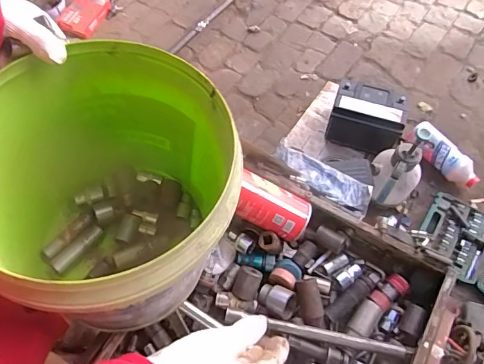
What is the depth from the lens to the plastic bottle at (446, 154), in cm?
136.9
